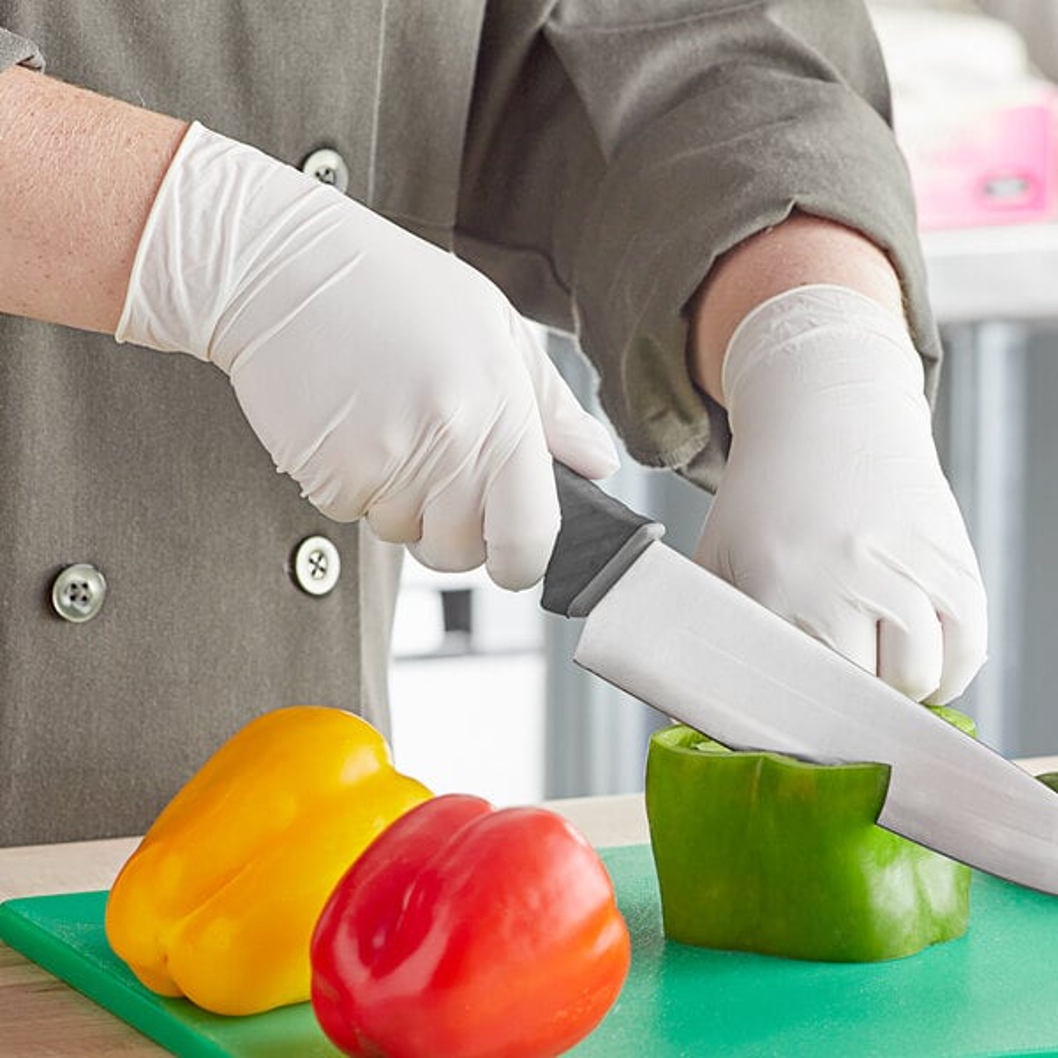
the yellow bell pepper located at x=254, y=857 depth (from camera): 0.819 meters
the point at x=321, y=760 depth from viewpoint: 0.839 meters
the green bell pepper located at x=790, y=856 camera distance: 0.851 meters
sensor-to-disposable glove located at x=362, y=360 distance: 0.882 meters
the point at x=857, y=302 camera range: 0.982 meters
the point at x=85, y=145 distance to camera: 0.880 meters
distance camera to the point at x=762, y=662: 0.848 meters
